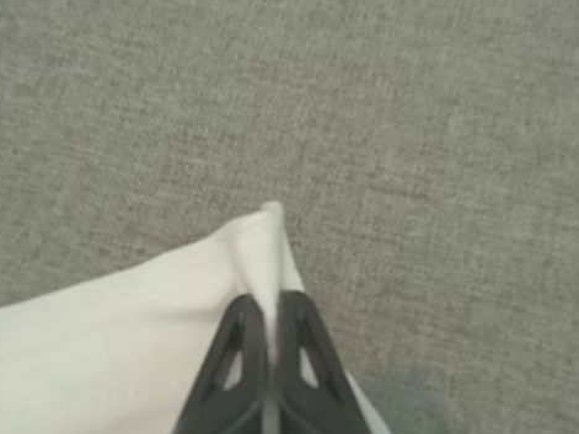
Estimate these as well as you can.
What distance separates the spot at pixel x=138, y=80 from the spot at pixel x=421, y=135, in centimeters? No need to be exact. approximately 6 centimeters
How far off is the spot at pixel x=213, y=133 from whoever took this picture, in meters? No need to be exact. approximately 0.12 meters
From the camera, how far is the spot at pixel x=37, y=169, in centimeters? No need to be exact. approximately 12 centimeters
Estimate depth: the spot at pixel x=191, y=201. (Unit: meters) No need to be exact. approximately 0.12 meters
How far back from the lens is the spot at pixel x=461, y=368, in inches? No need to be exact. approximately 4 inches
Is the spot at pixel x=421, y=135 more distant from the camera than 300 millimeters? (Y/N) N
